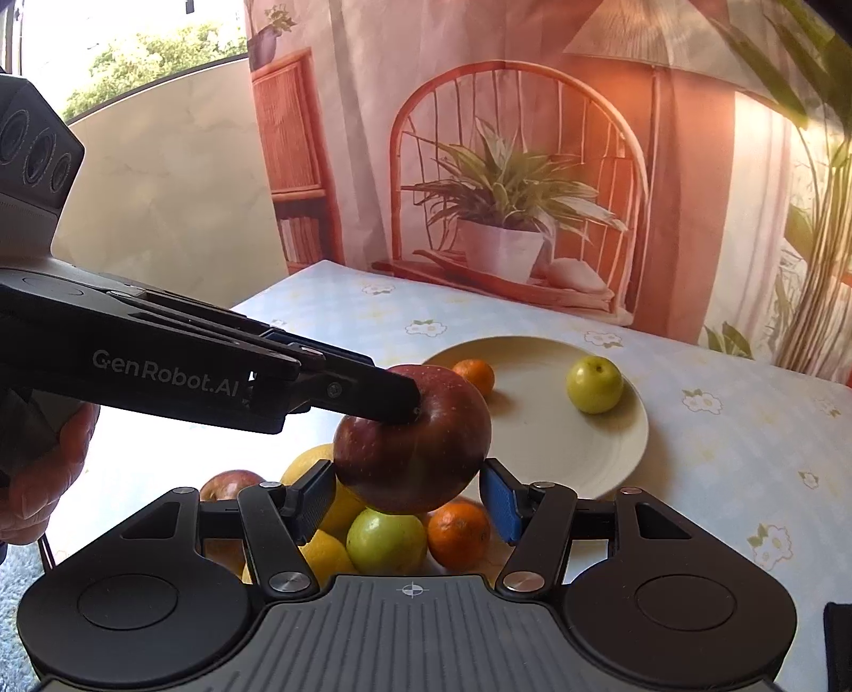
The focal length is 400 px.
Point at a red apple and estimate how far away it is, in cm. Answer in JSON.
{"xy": [403, 469], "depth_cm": 12.7}
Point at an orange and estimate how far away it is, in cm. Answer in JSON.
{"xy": [459, 527], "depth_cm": 20.5}
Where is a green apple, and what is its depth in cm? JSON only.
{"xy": [596, 382], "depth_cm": 28.7}
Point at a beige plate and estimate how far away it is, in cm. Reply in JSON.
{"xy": [542, 438], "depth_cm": 29.3}
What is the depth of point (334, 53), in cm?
50.5
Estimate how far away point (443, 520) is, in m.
0.21
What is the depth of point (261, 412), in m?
0.09
